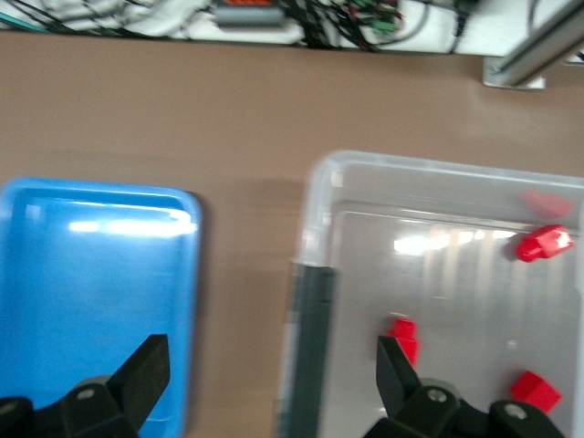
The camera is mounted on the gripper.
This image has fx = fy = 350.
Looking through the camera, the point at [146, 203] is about 470 millimetres away.
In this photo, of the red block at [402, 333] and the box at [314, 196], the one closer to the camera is the box.
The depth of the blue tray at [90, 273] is 472 millimetres.
